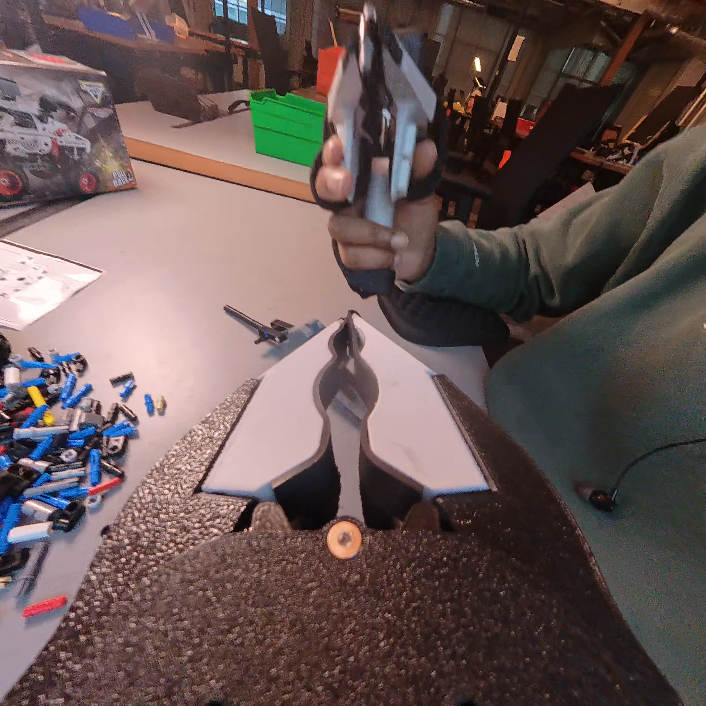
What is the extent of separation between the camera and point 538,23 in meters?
4.643

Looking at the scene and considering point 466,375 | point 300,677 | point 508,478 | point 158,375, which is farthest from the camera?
point 466,375

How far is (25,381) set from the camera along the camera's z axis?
8.78 inches

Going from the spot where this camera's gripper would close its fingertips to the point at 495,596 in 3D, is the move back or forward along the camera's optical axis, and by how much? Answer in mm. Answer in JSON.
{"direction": "back", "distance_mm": 107}

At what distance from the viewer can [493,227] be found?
3.674 ft

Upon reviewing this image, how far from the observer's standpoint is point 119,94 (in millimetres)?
2409

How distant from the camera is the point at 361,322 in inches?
5.05

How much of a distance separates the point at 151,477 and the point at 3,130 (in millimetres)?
538

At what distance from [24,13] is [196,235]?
3.321m

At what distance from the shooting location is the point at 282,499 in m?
0.065

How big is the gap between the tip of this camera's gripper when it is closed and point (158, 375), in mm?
199

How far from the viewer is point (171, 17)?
9.319ft

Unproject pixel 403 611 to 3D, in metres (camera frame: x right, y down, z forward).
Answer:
(0.008, 0.038, 0.044)

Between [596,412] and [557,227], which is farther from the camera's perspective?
[557,227]

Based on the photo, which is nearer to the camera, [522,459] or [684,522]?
[522,459]

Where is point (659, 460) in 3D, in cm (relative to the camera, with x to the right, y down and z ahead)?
(19.5, 6.8, 18.9)

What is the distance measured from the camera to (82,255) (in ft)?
1.133

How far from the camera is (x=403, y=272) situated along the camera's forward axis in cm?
30.2

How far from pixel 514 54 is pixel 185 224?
6.710 meters

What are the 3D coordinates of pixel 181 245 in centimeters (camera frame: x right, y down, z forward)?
(-23.4, -14.6, 40.4)

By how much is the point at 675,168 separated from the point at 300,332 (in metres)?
0.341

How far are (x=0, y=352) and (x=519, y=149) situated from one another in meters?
1.564

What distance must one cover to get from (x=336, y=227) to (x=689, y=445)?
268 mm

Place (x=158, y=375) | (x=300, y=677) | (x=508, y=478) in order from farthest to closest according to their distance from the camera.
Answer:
1. (x=158, y=375)
2. (x=508, y=478)
3. (x=300, y=677)

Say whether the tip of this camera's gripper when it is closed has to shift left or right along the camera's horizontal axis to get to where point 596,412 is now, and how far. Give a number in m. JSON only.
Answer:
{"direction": "right", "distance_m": 0.190}

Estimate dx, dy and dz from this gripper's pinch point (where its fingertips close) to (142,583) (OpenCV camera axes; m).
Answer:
(-0.035, 0.053, -0.103)

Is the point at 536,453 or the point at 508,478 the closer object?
the point at 508,478
